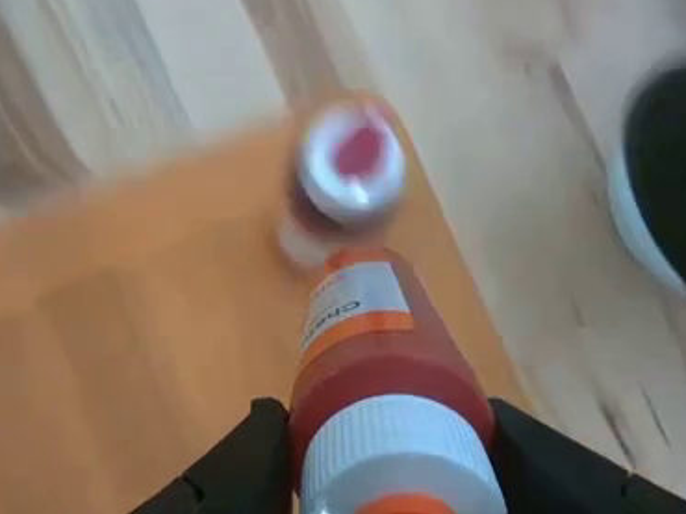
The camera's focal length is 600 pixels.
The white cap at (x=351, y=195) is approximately 2.9 cm in width.
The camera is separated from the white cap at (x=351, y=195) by 16.8 cm.
